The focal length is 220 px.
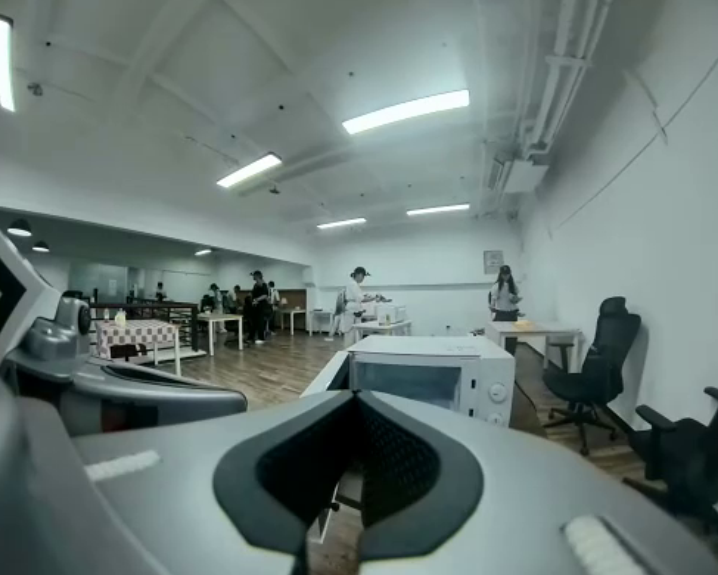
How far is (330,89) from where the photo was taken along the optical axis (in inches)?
85.33

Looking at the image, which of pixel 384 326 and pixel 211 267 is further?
pixel 211 267

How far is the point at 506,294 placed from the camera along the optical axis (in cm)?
310.9

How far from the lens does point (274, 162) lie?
242.9 centimetres

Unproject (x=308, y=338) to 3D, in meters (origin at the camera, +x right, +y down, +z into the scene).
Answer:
(-1.356, 1.380, 5.883)

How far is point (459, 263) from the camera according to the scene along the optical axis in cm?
496.0

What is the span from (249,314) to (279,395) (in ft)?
10.620

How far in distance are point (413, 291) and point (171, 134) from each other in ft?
19.152

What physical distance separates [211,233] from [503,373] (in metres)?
4.860

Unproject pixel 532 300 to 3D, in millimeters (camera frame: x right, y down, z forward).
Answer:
(3395, 253, 3714)

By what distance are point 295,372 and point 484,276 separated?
440.4 centimetres

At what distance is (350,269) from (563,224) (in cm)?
483.8

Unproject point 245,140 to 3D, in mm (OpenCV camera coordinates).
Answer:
(-1820, -2348, 2964)

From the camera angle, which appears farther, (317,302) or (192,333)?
(317,302)

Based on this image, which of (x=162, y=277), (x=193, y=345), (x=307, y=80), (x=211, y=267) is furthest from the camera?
(x=211, y=267)

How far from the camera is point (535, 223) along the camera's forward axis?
10.982ft

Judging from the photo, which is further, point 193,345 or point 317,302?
point 317,302

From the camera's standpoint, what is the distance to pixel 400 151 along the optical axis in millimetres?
3182

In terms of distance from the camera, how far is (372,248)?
5856 mm

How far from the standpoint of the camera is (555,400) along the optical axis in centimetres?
180.9

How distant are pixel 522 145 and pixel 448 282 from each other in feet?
11.079

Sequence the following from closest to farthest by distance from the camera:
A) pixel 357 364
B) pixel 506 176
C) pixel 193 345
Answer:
pixel 357 364, pixel 506 176, pixel 193 345

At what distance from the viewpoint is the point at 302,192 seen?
4602 mm
